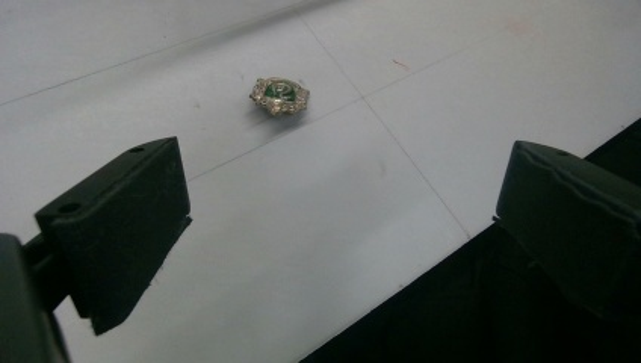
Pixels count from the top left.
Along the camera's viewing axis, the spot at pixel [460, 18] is 10.0 in out.
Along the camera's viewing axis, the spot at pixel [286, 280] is 6.4 in out.
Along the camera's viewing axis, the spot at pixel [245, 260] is 6.5 in out.
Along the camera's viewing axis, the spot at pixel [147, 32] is 8.4 in out.
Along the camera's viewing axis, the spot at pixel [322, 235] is 6.9 in out.
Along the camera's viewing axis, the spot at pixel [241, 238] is 6.7 in out.
